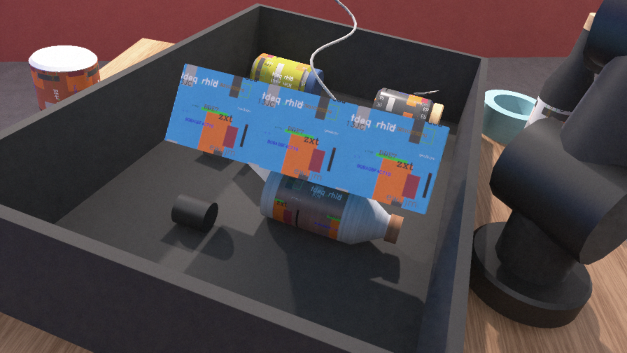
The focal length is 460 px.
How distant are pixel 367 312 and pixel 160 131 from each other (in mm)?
364

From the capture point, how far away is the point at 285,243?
50.0 cm

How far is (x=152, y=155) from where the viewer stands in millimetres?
601

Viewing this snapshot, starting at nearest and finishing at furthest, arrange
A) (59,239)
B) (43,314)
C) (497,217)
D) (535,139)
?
(59,239)
(43,314)
(535,139)
(497,217)

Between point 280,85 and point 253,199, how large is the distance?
25.5cm

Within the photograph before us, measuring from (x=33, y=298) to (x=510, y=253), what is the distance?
424 millimetres

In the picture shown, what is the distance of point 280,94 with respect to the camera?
33.8 centimetres

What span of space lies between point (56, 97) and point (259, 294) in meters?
0.344

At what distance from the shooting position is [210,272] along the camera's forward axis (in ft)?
1.488

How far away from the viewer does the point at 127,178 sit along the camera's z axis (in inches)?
21.85

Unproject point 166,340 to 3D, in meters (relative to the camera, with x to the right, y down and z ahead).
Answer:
(-0.103, 0.115, 0.326)

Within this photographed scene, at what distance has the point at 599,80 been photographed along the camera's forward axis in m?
0.394

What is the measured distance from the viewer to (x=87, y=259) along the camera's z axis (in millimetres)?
307

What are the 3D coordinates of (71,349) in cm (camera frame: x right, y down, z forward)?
(-19.4, 13.9, 37.3)

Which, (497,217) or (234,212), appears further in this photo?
(497,217)

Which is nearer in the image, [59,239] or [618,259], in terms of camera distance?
[59,239]

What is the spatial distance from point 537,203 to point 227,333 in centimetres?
28.7

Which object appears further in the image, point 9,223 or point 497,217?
point 497,217

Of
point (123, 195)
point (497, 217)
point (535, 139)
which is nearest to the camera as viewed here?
point (535, 139)

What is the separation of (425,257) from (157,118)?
1.235 ft

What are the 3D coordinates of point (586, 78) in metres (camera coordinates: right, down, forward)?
(0.349, -0.125, 0.592)

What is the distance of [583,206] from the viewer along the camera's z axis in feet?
1.236

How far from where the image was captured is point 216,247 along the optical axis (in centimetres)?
48.1
